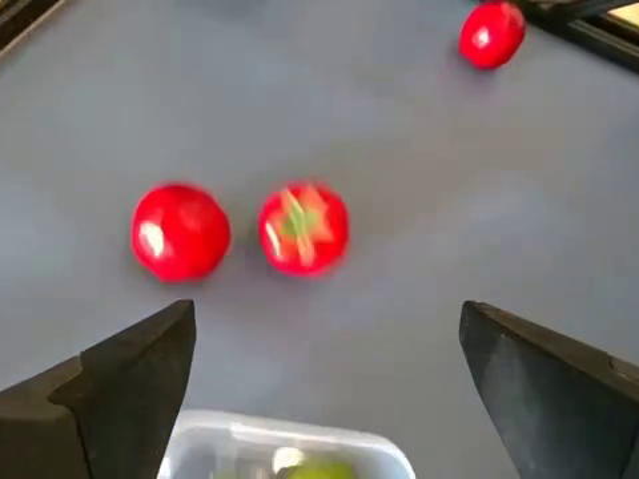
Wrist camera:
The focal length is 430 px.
Distance (the surface at (583, 32), the surface at (453, 181)) - 34 cm
the surface at (12, 71) depth from viewpoint - 36 cm
the surface at (453, 181) camera depth - 44 cm
